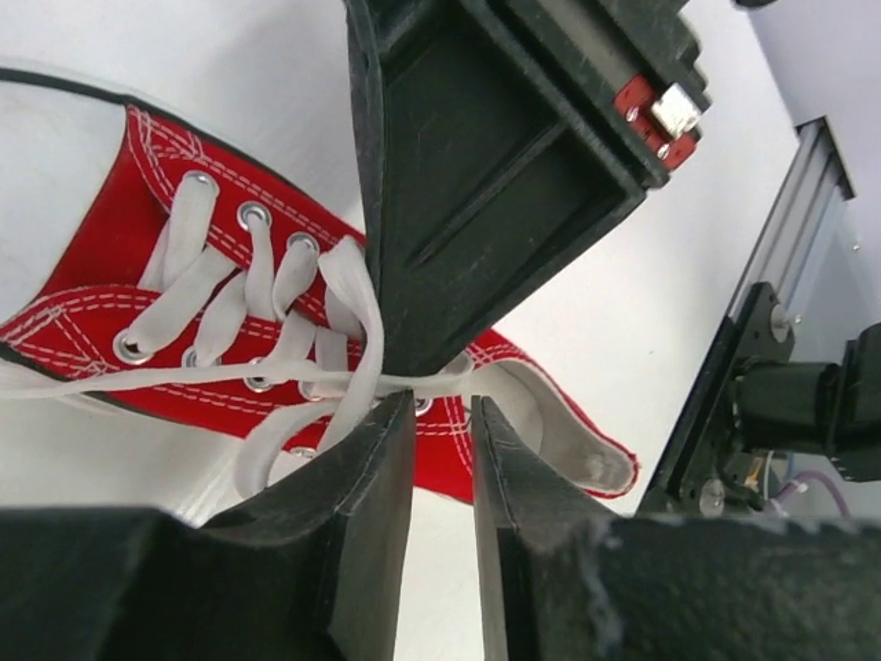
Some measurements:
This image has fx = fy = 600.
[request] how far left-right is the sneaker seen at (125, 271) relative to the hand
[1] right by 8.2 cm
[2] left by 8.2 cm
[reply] 2
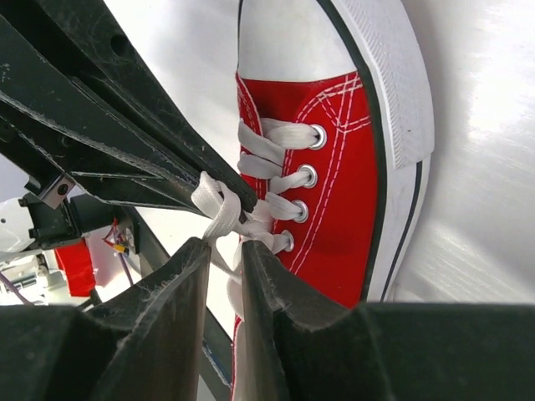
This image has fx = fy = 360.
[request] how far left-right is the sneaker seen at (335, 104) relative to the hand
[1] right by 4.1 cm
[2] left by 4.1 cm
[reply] 1
